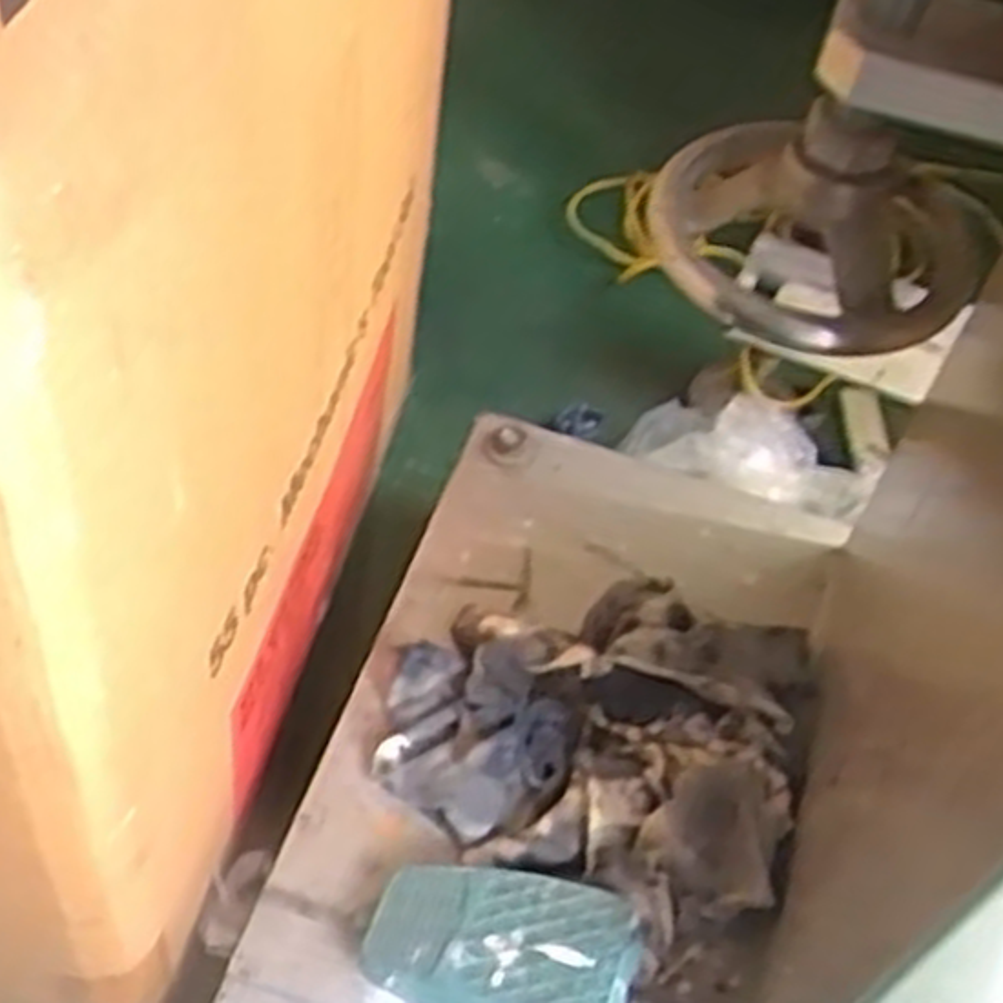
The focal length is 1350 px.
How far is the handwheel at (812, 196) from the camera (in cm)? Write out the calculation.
Endpoints: (646, 225), (980, 225)
Real span ≈ 9.2 cm
Span in the image = 980 − 646 = 334 px
Depth = focal length × real span / span in the image = 1350 × 9.2 / 334 = 37.2 cm
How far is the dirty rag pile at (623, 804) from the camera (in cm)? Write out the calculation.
Endpoints: (369, 762), (804, 765)
Real span ≈ 20.4 cm
Span in the image = √((804 − 369)² + (765 − 762)²) = 435 px
Depth = focal length × real span / span in the image = 1350 × 20.4 / 435 = 63.3 cm
